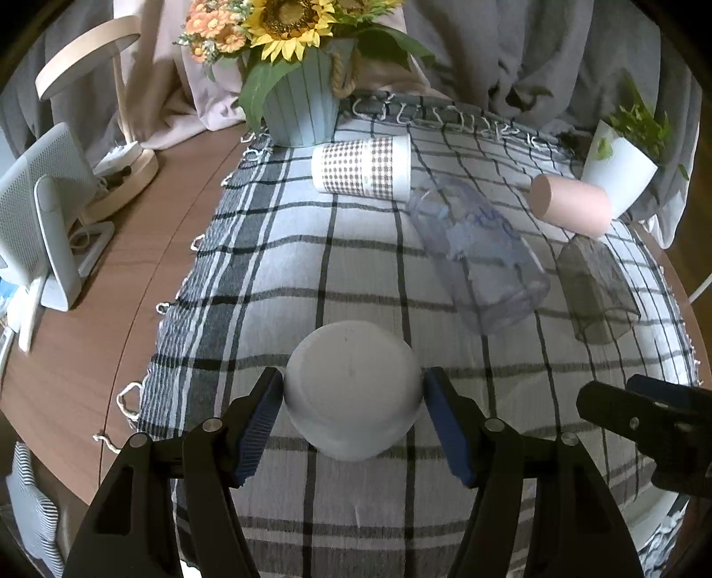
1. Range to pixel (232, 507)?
Roughly 45 millimeters.
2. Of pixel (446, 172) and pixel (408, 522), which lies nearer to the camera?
The nearer one is pixel (408, 522).
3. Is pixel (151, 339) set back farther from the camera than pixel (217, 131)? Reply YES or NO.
NO
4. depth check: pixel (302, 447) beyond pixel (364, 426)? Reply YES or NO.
YES
